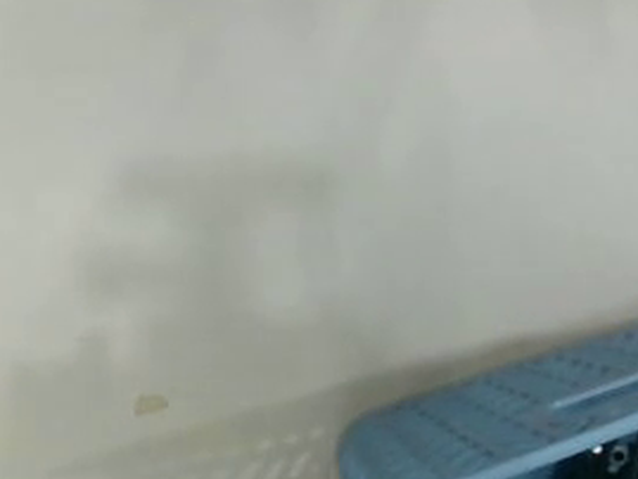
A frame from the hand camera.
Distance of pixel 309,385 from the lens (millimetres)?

Somewhere near 338 millimetres.

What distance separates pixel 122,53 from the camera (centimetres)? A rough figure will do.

Looks like 32 centimetres.

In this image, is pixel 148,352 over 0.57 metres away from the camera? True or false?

False.

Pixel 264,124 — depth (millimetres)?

It's about 334 millimetres away.

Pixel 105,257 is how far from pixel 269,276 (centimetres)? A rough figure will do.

Estimated: 6 centimetres.

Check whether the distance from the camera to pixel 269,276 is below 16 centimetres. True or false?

False.

